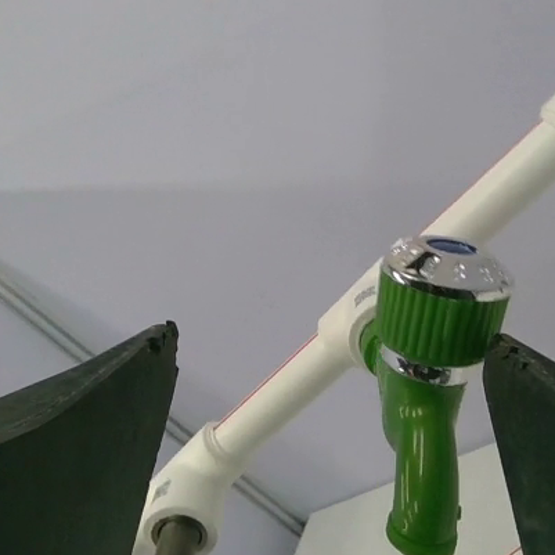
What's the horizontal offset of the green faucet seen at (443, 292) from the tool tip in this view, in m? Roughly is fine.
0.03 meters to the right, roughly.
